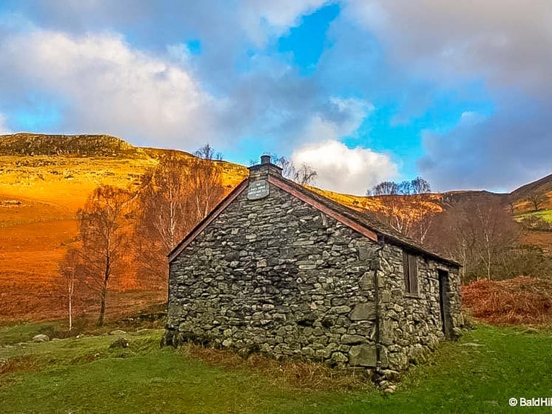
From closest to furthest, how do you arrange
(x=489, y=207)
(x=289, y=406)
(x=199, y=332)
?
(x=289, y=406), (x=199, y=332), (x=489, y=207)

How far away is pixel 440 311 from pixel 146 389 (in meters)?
11.3

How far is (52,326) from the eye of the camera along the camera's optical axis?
99.2 feet

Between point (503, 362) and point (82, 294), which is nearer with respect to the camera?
point (503, 362)

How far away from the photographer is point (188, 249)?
686 inches

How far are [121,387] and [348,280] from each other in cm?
698

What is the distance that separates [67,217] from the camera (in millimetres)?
68319

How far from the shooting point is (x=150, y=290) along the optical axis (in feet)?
143

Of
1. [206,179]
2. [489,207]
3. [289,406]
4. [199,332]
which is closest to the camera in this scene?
[289,406]

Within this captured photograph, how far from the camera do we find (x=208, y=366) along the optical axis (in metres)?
14.2

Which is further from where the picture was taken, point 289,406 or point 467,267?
point 467,267

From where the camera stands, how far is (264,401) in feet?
34.9

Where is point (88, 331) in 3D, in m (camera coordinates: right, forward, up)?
(-11.75, 27.81, -7.79)

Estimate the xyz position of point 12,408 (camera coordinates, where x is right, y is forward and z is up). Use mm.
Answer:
(-6283, 10575, -4795)

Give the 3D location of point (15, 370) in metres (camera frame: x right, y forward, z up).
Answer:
(-8.95, 15.23, -5.59)

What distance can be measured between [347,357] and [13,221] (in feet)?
217

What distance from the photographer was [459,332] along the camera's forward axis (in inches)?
704

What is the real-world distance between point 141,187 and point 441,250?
1326 inches

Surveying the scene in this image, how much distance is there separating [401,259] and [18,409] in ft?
36.8

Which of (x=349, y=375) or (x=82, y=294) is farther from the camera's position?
(x=82, y=294)

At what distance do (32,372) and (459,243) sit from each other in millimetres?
45947

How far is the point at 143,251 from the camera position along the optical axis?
109 feet

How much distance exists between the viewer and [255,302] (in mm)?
15145
